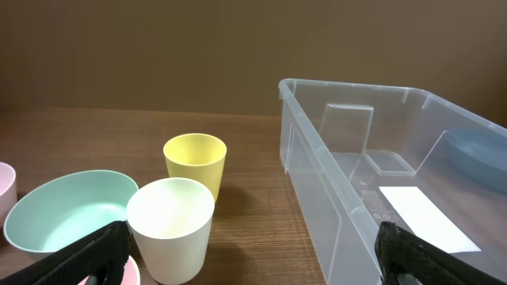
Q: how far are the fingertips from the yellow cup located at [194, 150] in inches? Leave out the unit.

10.7

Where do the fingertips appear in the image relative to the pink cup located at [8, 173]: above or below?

Below

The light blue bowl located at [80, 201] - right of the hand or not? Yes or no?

No

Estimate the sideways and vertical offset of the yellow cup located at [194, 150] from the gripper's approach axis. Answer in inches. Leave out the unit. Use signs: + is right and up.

[-3.3, -3.7]

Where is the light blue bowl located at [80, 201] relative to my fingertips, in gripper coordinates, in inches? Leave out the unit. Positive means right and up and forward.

[-8.5, -5.2, 7.2]

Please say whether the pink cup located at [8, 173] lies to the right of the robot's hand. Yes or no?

No

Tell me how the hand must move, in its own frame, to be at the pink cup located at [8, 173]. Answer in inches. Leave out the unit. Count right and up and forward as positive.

[-11.6, -3.7, 7.3]

